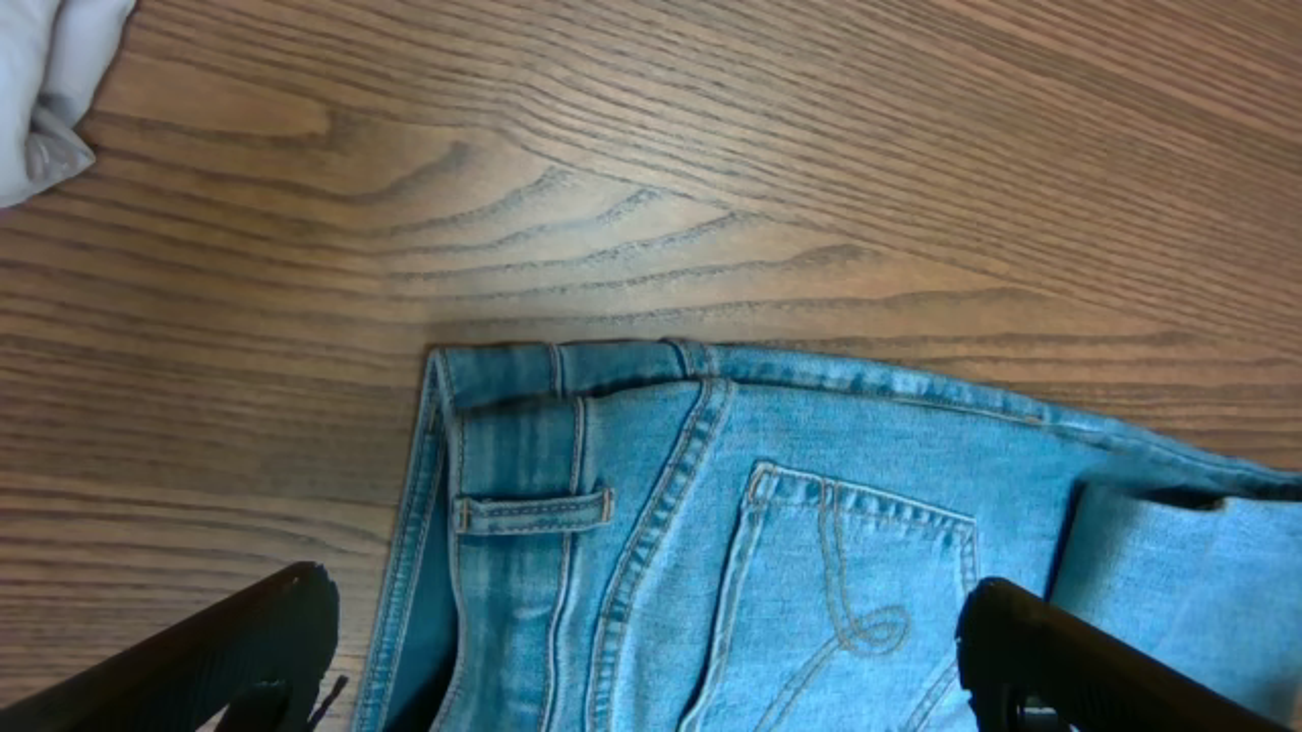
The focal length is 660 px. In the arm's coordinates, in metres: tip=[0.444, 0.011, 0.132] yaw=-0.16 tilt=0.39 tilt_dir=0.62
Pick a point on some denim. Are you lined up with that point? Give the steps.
Denim: at (713, 519)
Spot straight below the gripper: (549, 419)
Gap right in the image ≈ 0.057 m
Gap up in the image ≈ -0.041 m
Image right, in the arm's axes = (cos(yaw), sin(yaw)) = (cos(-0.16), sin(-0.16)) = (0.987, -0.159)
Image up, in the arm's axes = (-sin(yaw), cos(yaw)) = (0.159, 0.987)
Move = gap right · image right + gap up · image up = 0.057 · (0.987, -0.159) + (-0.041) · (0.159, 0.987) = (0.050, -0.050) m
Target = tip + move = (0.444, 0.011) + (0.050, -0.050) = (0.494, -0.039) m
Length of the move = √(0.050² + (-0.050)²) = 0.071 m
Lined up (within 0.02 m)? 0.071 ≥ 0.02, so no
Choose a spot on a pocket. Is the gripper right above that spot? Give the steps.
Pocket: at (851, 558)
Spot straight below the gripper: (549, 419)
Gap right in the image ≈ 0.118 m
Gap up in the image ≈ -0.067 m
Image right, in the arm's axes = (cos(yaw), sin(yaw)) = (cos(-0.16), sin(-0.16)) = (0.987, -0.159)
Image up, in the arm's axes = (-sin(yaw), cos(yaw)) = (0.159, 0.987)
Move = gap right · image right + gap up · image up = 0.118 · (0.987, -0.159) + (-0.067) · (0.159, 0.987) = (0.106, -0.085) m
Target = tip + move = (0.444, 0.011) + (0.106, -0.085) = (0.550, -0.074) m
Length of the move = √(0.106² + (-0.085)²) = 0.136 m
Lined up (within 0.02 m)? 0.136 ≥ 0.02, so no
